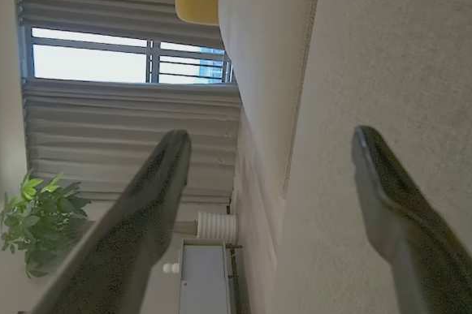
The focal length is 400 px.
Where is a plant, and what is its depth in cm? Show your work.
Pixel: (42, 217)
Endpoints: (10, 251), (70, 184)
Size in pixels = √((70 - 10)² + (251 - 184)²) = 90 px
Physical size ≈ 74.6 cm
Depth = focal length · physical size / size in pixels = 400 · 74.6 / 90 = 331.6 cm
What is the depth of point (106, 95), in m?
3.805
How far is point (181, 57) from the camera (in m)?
3.916
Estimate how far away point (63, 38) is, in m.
3.731
